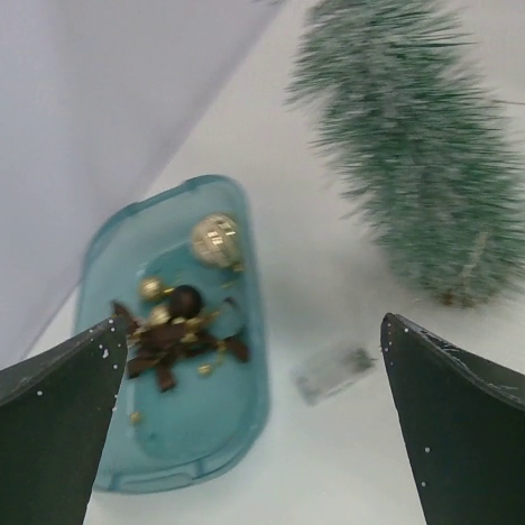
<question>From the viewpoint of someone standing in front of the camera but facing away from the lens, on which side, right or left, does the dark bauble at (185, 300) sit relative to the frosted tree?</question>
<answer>left</answer>
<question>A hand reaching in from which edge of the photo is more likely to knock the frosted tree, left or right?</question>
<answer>right</answer>
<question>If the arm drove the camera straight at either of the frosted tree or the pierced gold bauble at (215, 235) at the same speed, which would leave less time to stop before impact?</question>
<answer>the frosted tree</answer>
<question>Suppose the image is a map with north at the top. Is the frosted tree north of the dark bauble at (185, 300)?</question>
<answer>yes</answer>
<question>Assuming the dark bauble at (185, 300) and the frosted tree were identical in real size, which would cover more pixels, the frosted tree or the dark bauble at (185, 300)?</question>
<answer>the frosted tree</answer>
